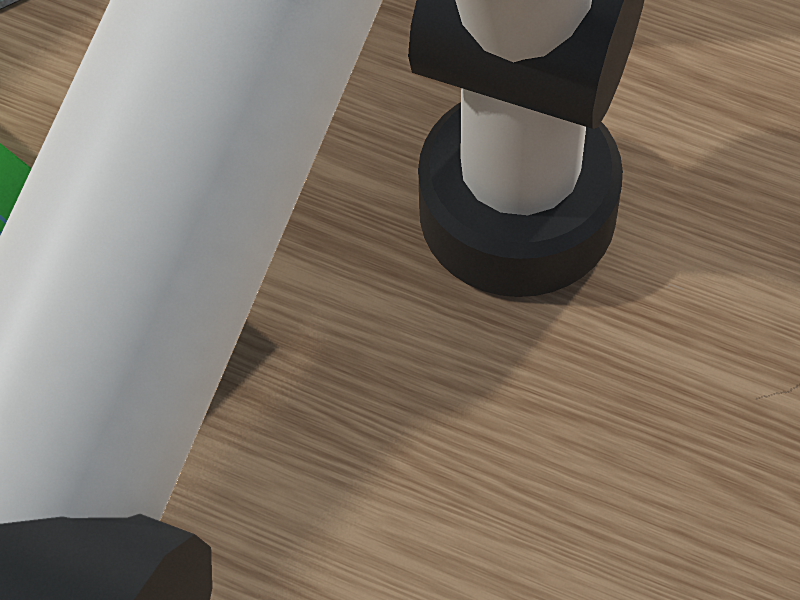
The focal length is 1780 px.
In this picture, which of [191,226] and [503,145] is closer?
[191,226]

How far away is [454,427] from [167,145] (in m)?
0.346

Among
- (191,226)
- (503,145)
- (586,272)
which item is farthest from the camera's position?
(586,272)

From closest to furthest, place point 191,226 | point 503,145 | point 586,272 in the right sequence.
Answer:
point 191,226, point 503,145, point 586,272

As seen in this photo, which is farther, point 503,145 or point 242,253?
point 503,145

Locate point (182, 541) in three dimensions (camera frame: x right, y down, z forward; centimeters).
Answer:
(-3.3, 3.6, 26.6)

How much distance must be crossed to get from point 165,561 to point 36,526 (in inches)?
0.77

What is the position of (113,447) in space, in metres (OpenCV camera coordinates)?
(-0.043, 0.022, 0.267)

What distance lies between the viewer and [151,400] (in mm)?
271

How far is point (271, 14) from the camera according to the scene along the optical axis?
0.922 feet

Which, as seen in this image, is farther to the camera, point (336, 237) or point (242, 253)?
point (336, 237)

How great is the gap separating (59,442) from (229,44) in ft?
0.220

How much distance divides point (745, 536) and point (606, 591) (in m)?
0.050

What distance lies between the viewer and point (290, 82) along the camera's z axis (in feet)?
0.929

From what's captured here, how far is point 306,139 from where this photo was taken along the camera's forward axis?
0.948 feet

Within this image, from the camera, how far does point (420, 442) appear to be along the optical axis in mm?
606

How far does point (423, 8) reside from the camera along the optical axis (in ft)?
1.727

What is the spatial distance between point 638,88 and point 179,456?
427 millimetres

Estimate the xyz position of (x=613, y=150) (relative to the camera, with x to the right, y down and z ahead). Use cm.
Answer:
(7.5, -5.2, 62.1)

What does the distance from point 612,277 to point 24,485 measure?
39.8 centimetres

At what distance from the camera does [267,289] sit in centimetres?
63.6

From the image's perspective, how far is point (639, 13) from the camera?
557 millimetres

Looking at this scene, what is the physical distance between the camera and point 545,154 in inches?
22.71
